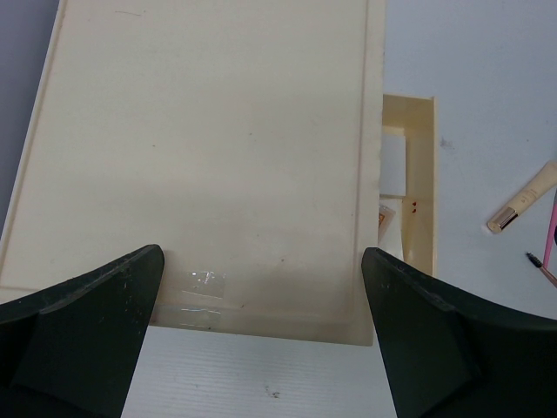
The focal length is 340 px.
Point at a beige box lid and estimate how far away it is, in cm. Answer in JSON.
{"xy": [210, 157], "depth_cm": 16.4}
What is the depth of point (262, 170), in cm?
16.3
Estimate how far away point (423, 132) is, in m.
0.367
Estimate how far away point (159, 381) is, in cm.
36.2
